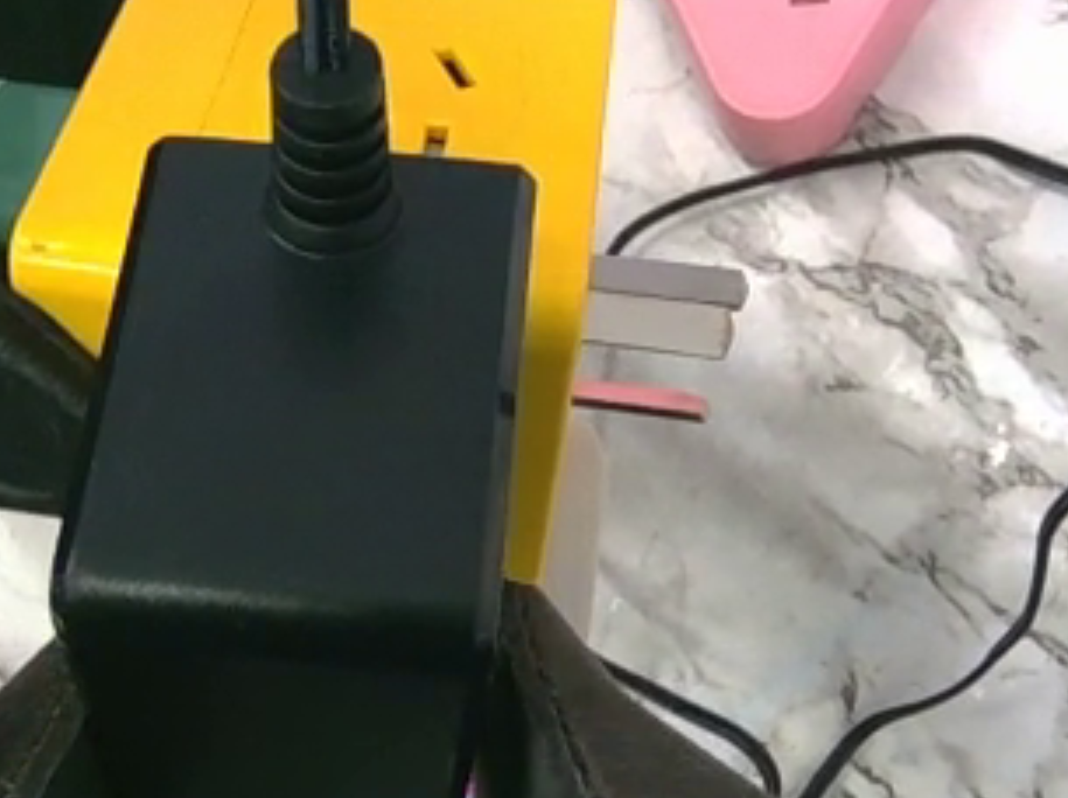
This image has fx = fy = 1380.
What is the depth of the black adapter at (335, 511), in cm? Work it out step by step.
True span ≈ 2.9 cm
Opposite edges: (86, 462), (502, 545)
Span in pixels = sqrt((502 - 86)^2 + (545 - 462)^2) = 424 px
Depth = focal length * true span / span in pixels = 1380 * 2.9 / 424 = 9.4 cm
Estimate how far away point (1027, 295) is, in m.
0.27
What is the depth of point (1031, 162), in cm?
27.2
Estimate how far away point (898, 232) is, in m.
0.29
